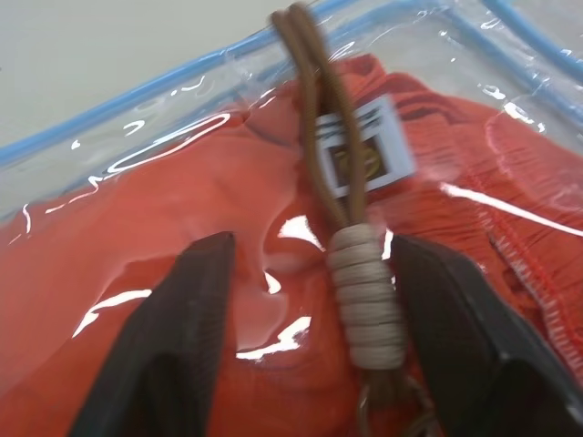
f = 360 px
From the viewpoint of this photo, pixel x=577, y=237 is 9.7 cm away.
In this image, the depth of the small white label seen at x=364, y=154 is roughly 10.9 cm.
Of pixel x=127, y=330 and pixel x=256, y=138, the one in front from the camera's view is pixel x=127, y=330.
